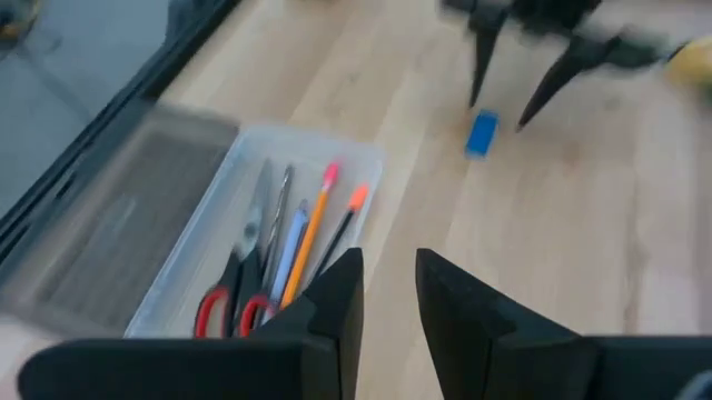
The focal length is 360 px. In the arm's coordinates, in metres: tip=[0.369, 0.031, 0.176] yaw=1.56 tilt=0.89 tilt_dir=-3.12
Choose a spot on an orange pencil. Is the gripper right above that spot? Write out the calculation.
Orange pencil: pixel (332, 170)
Where the gripper would land: (383, 356)
Gap right in the image ≈ -0.043 m
Gap up in the image ≈ 0.154 m
Image right, in the arm's axes = (cos(yaw), sin(yaw)) = (cos(1.56), sin(1.56)) = (0.011, 1.000)
Image up, in the arm's axes = (-sin(yaw), cos(yaw)) = (-1.000, 0.011)
Move = gap right × image right + gap up × image up = -0.043 × (0.011, 1.000) + 0.154 × (-1.000, 0.011) = (-0.154, -0.041) m
Goal = tip + move = (0.369, 0.031) + (-0.154, -0.041) = (0.215, -0.010) m
Length of the move = √((-0.154)² + (-0.041)²) = 0.159 m
Lined up (within 0.02 m)? 0.159 ≥ 0.02, so no
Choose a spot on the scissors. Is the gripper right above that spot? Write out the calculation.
Scissors: pixel (236, 288)
Where the gripper would land: (383, 356)
Gap right in the image ≈ -0.117 m
Gap up in the image ≈ 0.050 m
Image right, in the arm's axes = (cos(yaw), sin(yaw)) = (cos(1.56), sin(1.56)) = (0.011, 1.000)
Image up, in the arm's axes = (-sin(yaw), cos(yaw)) = (-1.000, 0.011)
Move = gap right × image right + gap up × image up = -0.117 × (0.011, 1.000) + 0.050 × (-1.000, 0.011) = (-0.051, -0.116) m
Goal = tip + move = (0.369, 0.031) + (-0.051, -0.116) = (0.318, -0.085) m
Length of the move = √((-0.051)² + (-0.116)²) = 0.127 m
Lined up (within 0.02 m)? 0.127 ≥ 0.02, so no
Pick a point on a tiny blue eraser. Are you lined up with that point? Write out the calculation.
Tiny blue eraser: pixel (485, 122)
Where the gripper would land: (383, 356)
Gap right in the image ≈ 0.107 m
Gap up in the image ≈ 0.212 m
Image right, in the arm's axes = (cos(yaw), sin(yaw)) = (cos(1.56), sin(1.56)) = (0.011, 1.000)
Image up, in the arm's axes = (-sin(yaw), cos(yaw)) = (-1.000, 0.011)
Move = gap right × image right + gap up × image up = 0.107 × (0.011, 1.000) + 0.212 × (-1.000, 0.011) = (-0.211, 0.109) m
Goal = tip + move = (0.369, 0.031) + (-0.211, 0.109) = (0.158, 0.140) m
Length of the move = √((-0.211)² + 0.109²) = 0.237 m
Lined up (within 0.02 m)? 0.237 ≥ 0.02, so no
